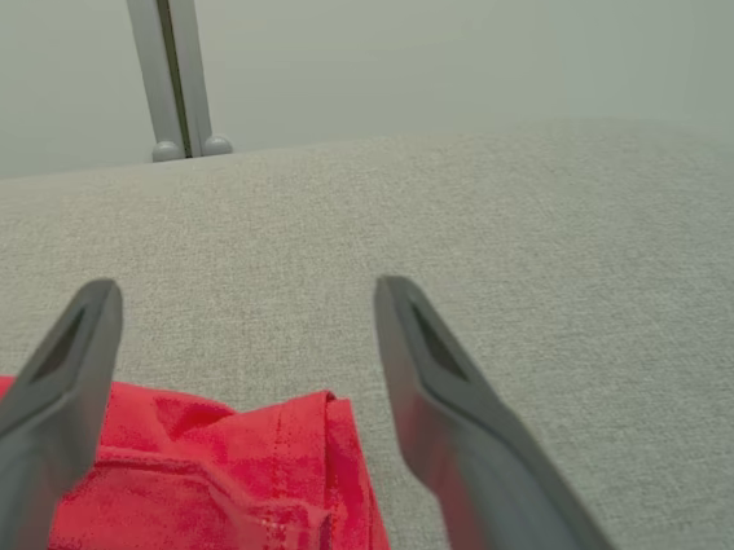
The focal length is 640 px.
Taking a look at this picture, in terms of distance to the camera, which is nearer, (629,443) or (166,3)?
(629,443)

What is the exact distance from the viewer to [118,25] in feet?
2.462

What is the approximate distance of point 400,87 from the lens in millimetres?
858

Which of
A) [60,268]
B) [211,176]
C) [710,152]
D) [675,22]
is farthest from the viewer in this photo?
[675,22]

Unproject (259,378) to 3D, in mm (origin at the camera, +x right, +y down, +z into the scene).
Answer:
(-46, 45, 274)

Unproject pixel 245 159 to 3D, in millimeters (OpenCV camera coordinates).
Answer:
(-92, -88, 484)

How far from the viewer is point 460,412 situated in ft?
0.277

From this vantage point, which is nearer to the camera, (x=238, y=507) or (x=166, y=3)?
(x=238, y=507)

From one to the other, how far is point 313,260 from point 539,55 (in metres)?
0.633

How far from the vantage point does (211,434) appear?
234 millimetres

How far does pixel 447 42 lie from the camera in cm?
83.4

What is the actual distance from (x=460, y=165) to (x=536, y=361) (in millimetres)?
202

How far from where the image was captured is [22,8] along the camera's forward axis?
712 mm

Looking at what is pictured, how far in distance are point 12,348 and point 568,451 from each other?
0.794 feet

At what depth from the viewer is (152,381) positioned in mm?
270

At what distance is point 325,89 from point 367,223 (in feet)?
1.672

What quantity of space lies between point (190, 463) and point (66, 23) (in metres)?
0.735

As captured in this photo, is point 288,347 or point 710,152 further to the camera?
point 710,152

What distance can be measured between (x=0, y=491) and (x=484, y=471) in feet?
0.177

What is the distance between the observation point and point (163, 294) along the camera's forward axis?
32.0 cm

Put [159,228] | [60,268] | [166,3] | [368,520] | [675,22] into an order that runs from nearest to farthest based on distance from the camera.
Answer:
[368,520] → [60,268] → [159,228] → [166,3] → [675,22]

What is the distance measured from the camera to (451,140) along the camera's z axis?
50.6 centimetres

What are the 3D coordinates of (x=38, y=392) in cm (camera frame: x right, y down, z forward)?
(-4.3, 1.6, 7.8)
